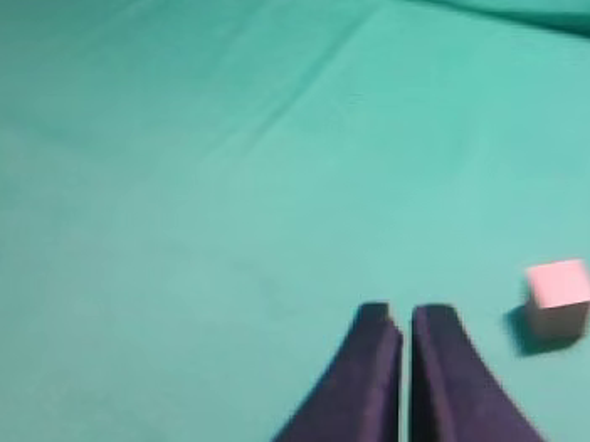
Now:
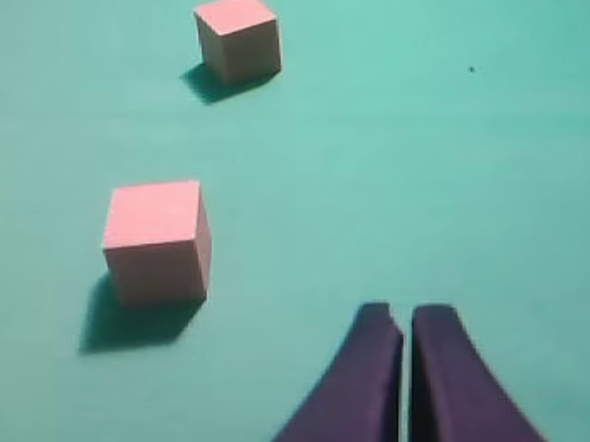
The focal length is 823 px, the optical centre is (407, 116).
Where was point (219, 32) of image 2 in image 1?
[545, 302]
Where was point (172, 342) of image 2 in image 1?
out of view
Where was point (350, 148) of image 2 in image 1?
out of view
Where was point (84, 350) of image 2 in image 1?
out of view
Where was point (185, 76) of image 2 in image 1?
[507, 314]
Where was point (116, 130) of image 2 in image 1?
hidden
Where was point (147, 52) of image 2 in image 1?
[480, 278]
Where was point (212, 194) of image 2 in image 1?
out of view
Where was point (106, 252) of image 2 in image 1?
out of view
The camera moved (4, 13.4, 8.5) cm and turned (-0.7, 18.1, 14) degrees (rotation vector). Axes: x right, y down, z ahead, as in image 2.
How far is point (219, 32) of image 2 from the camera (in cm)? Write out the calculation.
Match in image 1: (545, 302)
Lens distortion: small
With the camera's turn undone = (545, 302) rotated by (0.7, -18.1, -14) degrees = (325, 283)
Disparity in y = 283 - 32 = 251 px
Pixels from centre = 283 - 116 = 167 px
Depth = (focal length * move down - pixels from centre * move ahead) / disparity = (823 * 13.4 - 167 * 8.5) / 251 = (11028.2 - 1419.5) / 251 = 9608.7 / 251 = 38.3 cm
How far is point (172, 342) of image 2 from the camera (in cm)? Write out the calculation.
Match in image 1: out of view, so can't triangulate
Estimated depth ≈ 28.2 cm
